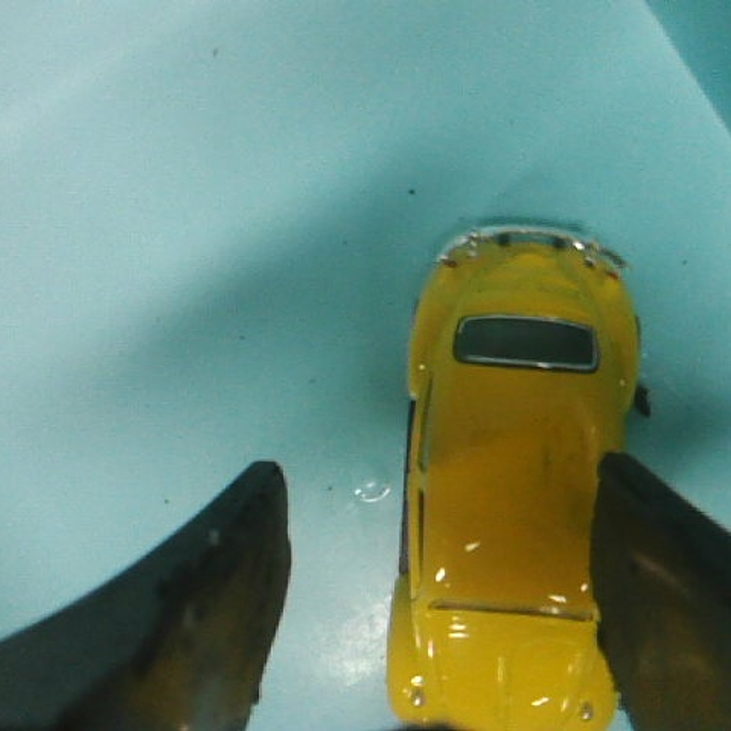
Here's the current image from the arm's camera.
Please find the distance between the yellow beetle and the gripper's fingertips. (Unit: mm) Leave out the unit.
42
